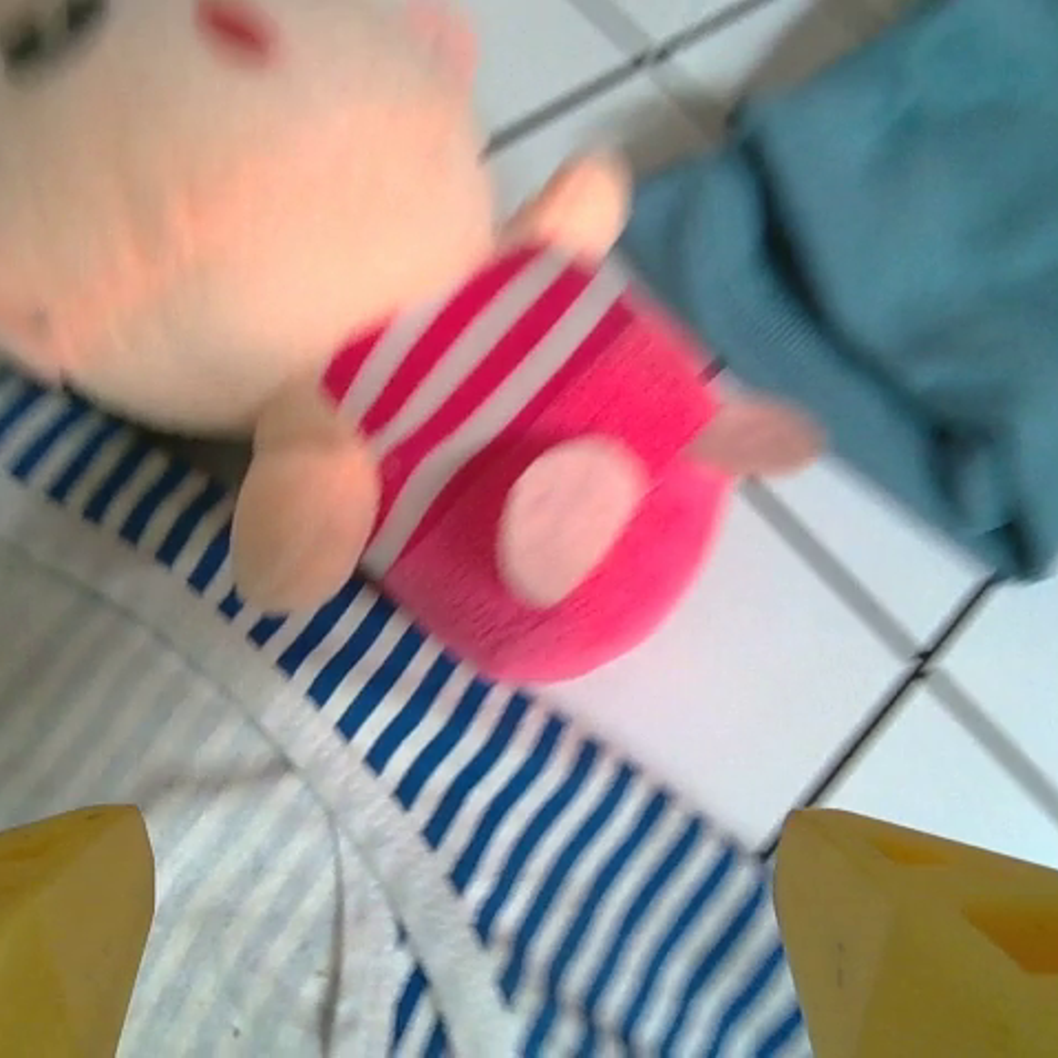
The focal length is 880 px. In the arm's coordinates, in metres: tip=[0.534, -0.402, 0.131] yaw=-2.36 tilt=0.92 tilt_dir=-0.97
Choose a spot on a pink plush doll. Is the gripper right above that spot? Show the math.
Pink plush doll: at (213, 208)
Where the gripper would land: (347, 897)
Error right in the picture: about -0.038 m
Error up in the picture: about 0.101 m
Picture right, in the arm's axes = (cos(yaw), sin(yaw)) = (cos(-2.36), sin(-2.36)) = (-0.710, -0.704)
Picture up, in the arm's axes = (-sin(yaw), cos(yaw)) = (0.704, -0.710)
Move = error right * picture right + error up * picture up = -0.038 * (-0.710, -0.704) + 0.101 * (0.704, -0.710) = (0.098, -0.045) m
Goal = tip + move = (0.534, -0.402) + (0.098, -0.045) = (0.632, -0.447) m
Distance to move = sqrt(0.098^2 + (-0.045)^2) = 0.108 m
Lined up (within 0.02 m)? 0.108 >= 0.02, so no
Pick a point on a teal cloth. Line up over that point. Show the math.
Teal cloth: at (913, 250)
Where the gripper would land: (347, 897)
Error right in the picture: about 0.162 m
Error up in the picture: about 0.184 m
Picture right, in the arm's axes = (cos(yaw), sin(yaw)) = (cos(-2.36), sin(-2.36)) = (-0.710, -0.704)
Picture up, in the arm's axes = (-sin(yaw), cos(yaw)) = (0.704, -0.710)
Move = error right * picture right + error up * picture up = 0.162 * (-0.710, -0.704) + 0.184 * (0.704, -0.710) = (0.015, -0.245) m
Goal = tip + move = (0.534, -0.402) + (0.015, -0.245) = (0.549, -0.647) m
Distance to move = sqrt(0.015^2 + (-0.245)^2) = 0.245 m
Lined up already (within 0.02 m)? 0.245 >= 0.02, so no
